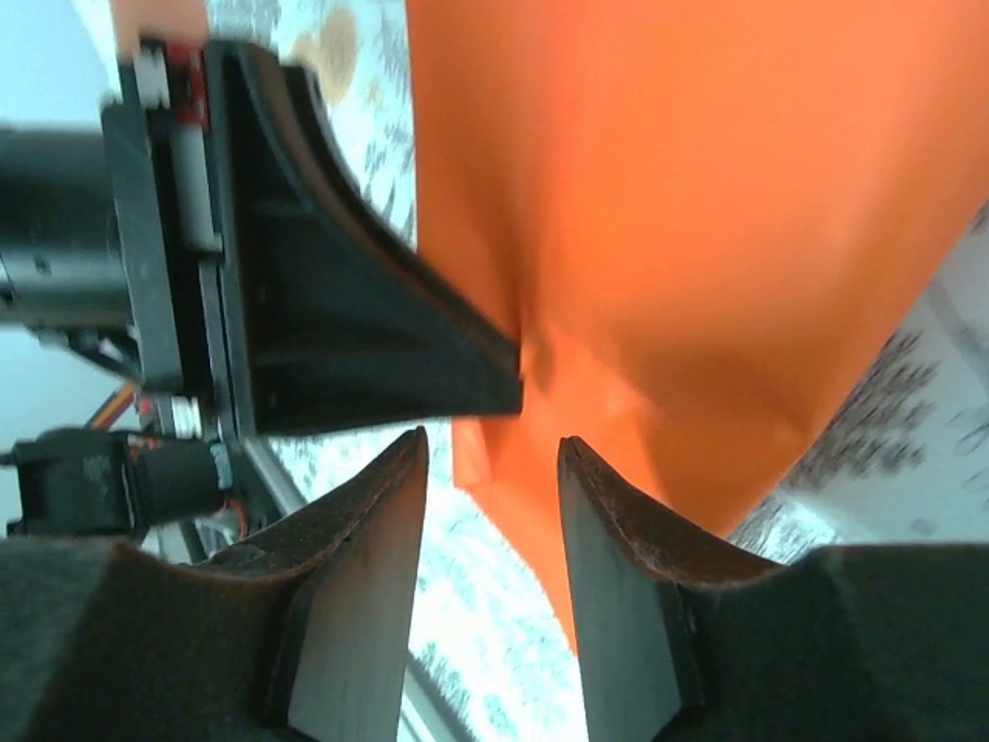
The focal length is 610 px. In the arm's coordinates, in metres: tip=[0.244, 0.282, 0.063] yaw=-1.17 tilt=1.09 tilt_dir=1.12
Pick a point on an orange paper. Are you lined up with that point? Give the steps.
Orange paper: pixel (702, 200)
Where the gripper would land, going straight down: (613, 422)
Offset right in the image ≈ 0.025 m
Offset up in the image ≈ 0.060 m
Image right, in the arm's axes = (cos(yaw), sin(yaw)) = (cos(-1.17), sin(-1.17)) = (0.390, -0.921)
Image up, in the arm's axes = (-sin(yaw), cos(yaw)) = (0.921, 0.390)
Move = offset right × image right + offset up × image up = 0.025 × (0.390, -0.921) + 0.060 × (0.921, 0.390) = (0.065, 0.000) m
New position = tip + move = (0.244, 0.282) + (0.065, 0.000) = (0.309, 0.282) m
Distance to move = √(0.065² + 0.000²) = 0.065 m
Lined up (within 0.02 m)? 0.065 ≥ 0.02, so no
